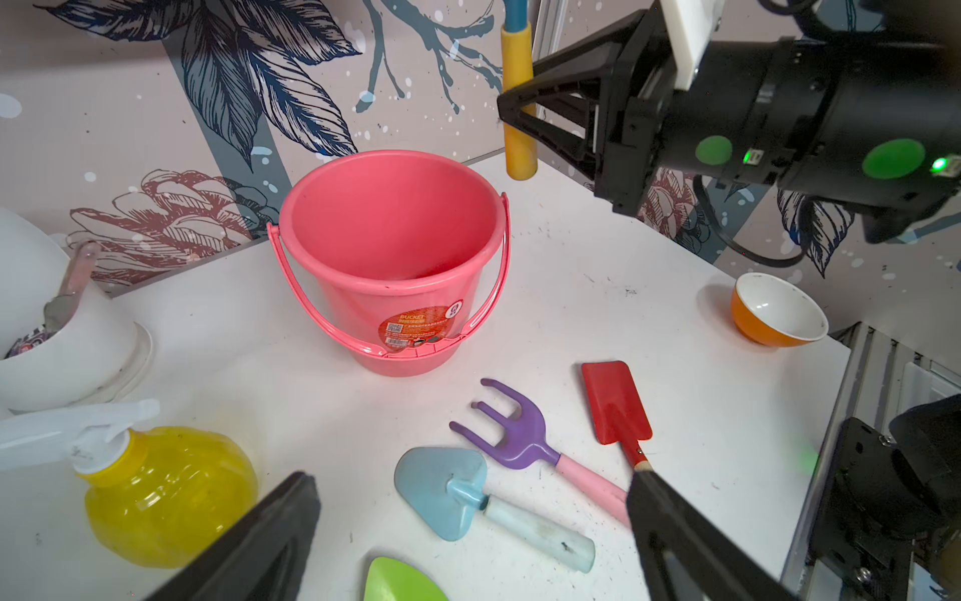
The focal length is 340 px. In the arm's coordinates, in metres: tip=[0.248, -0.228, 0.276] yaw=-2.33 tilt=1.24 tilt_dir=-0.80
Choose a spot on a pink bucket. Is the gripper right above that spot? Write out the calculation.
Pink bucket: at (395, 224)
Spot straight below the gripper: (442, 591)
Offset right in the picture ≈ -0.087 m
Offset up in the picture ≈ 0.341 m
Picture right, in the arm's axes = (cos(yaw), sin(yaw)) = (cos(-2.33), sin(-2.33)) = (-0.688, -0.725)
Picture up, in the arm's axes = (-sin(yaw), cos(yaw)) = (0.725, -0.688)
Move = offset right · picture right + offset up · picture up = -0.087 · (-0.688, -0.725) + 0.341 · (0.725, -0.688) = (0.307, -0.172) m
Target = tip + move = (0.248, -0.228) + (0.307, -0.172) = (0.555, -0.400) m
Distance to move = √(0.307² + (-0.172)²) = 0.352 m
Lined up (within 0.02 m)? 0.352 ≥ 0.02, so no
